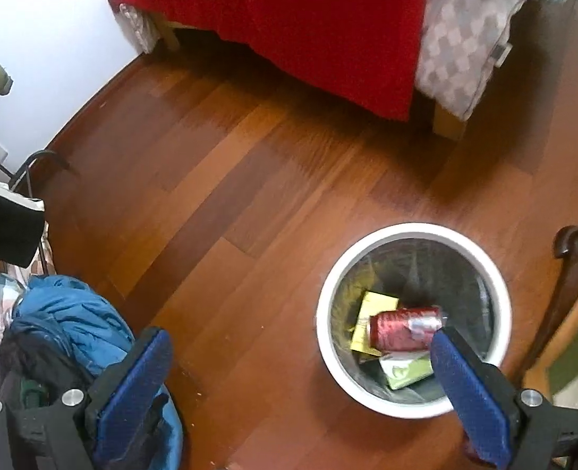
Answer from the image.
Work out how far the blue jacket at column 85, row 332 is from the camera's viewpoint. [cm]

56.6

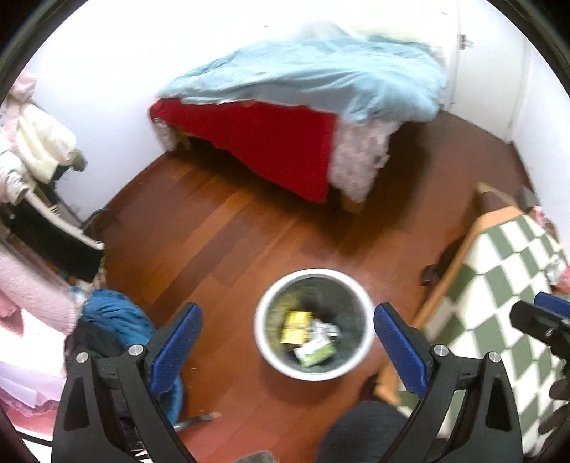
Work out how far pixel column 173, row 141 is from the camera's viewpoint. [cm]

140.5

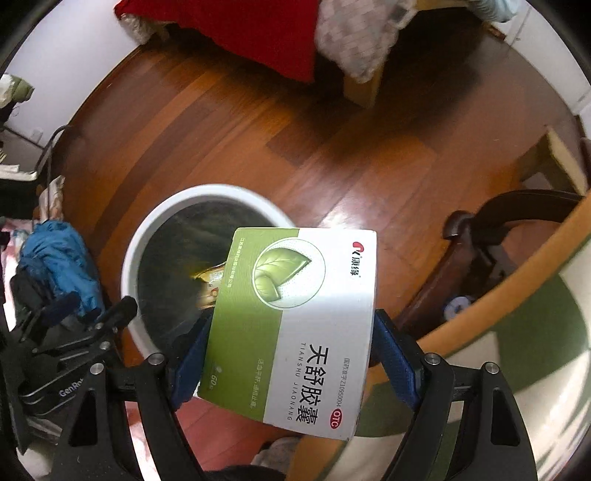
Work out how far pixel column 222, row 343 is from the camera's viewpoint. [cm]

9.1

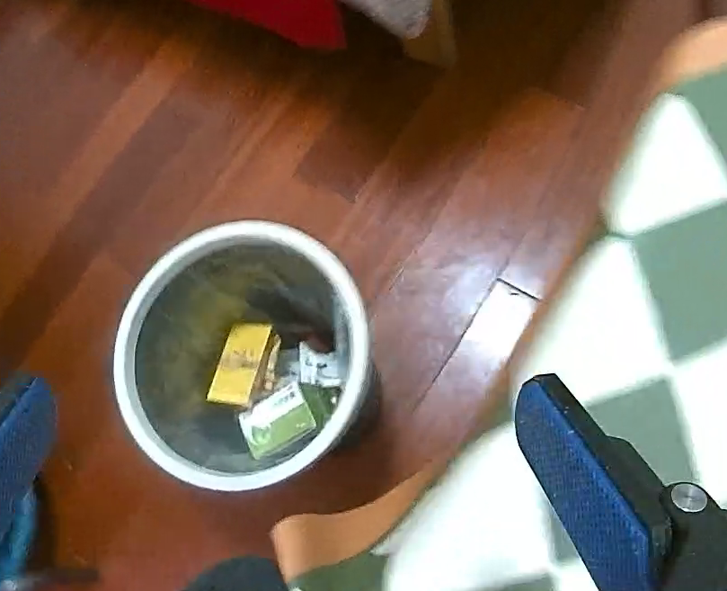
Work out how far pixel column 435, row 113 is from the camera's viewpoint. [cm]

84.5

